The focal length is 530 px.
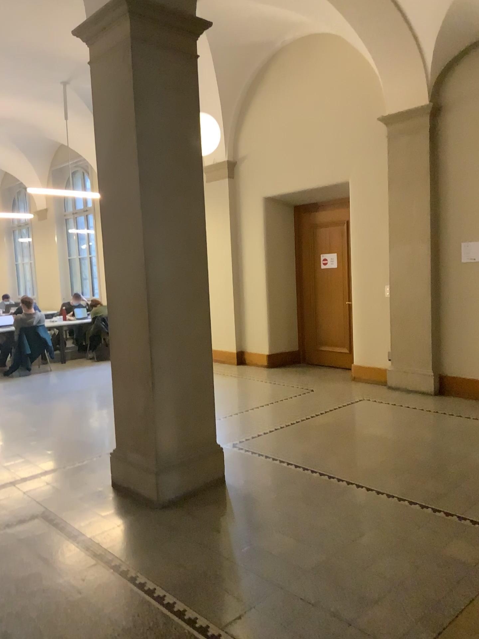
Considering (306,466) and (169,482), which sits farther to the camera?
(306,466)

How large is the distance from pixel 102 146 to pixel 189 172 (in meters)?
0.63

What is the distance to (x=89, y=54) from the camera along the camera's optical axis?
12.2 ft

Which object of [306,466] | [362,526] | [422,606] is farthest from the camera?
[306,466]

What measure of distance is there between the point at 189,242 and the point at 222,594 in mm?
2169

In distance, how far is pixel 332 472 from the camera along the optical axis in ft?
13.5

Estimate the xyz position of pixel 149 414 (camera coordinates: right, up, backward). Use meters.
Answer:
(-0.61, -0.64, -3.64)

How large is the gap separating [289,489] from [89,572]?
4.92ft

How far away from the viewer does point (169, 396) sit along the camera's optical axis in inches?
144

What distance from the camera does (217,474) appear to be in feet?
12.9

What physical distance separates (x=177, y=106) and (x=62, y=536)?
113 inches

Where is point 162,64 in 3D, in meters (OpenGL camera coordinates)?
(-0.51, 1.68, -3.50)

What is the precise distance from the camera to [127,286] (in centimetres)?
358

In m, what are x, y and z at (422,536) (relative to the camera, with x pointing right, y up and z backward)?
(1.04, -1.24, -3.08)

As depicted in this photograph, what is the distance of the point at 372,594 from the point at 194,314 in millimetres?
2023

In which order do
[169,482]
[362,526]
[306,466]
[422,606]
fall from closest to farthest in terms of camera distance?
[422,606], [362,526], [169,482], [306,466]

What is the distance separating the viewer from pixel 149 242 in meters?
3.54

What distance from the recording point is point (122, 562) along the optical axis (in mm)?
2974

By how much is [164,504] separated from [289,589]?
4.07 feet

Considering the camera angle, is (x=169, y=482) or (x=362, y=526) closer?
(x=362, y=526)

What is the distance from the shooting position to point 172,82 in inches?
140

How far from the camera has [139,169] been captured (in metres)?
3.43
